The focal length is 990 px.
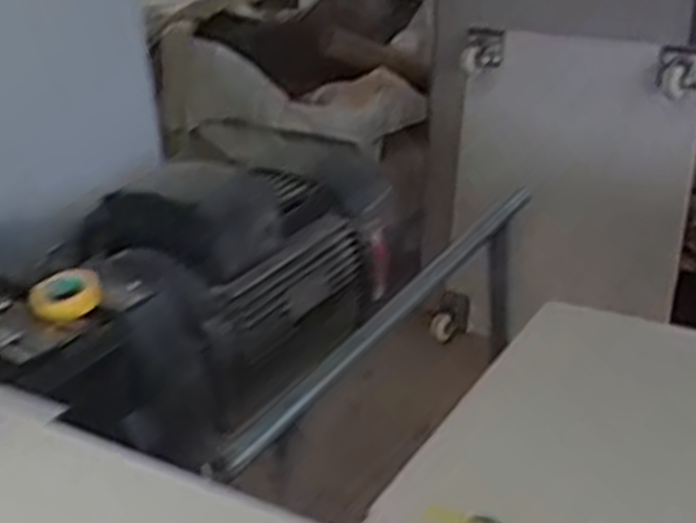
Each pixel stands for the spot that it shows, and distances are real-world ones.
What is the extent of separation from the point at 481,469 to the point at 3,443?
662mm

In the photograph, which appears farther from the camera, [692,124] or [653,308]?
[653,308]

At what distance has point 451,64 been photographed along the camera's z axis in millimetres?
2513

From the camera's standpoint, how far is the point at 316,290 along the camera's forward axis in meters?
1.144

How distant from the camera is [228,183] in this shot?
1.096 metres

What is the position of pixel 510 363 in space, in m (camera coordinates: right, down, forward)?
(0.185, 0.116, 1.122)

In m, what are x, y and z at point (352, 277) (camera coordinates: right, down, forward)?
(0.006, 0.019, 1.212)

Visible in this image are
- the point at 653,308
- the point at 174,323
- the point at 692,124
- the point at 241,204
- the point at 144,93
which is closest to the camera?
the point at 174,323

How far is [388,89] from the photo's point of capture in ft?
9.031

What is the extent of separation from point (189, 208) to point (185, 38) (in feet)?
6.189

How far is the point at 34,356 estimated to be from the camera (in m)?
0.853

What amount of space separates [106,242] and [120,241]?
0.017 m

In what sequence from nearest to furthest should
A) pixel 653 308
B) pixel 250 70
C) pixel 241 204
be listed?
pixel 241 204 → pixel 653 308 → pixel 250 70

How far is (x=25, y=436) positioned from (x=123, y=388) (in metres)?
0.243

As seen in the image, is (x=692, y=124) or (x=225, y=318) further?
(x=692, y=124)

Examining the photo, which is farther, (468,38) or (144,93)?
(468,38)

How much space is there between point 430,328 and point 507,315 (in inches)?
49.44

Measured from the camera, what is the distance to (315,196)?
1184 mm

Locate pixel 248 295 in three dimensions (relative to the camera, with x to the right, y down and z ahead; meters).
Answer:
(-0.104, 0.036, 1.039)

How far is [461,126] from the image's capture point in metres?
2.466

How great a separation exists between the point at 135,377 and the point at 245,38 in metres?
2.057

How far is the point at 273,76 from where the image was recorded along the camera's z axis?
284.1 cm

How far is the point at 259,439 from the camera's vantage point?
84.9cm
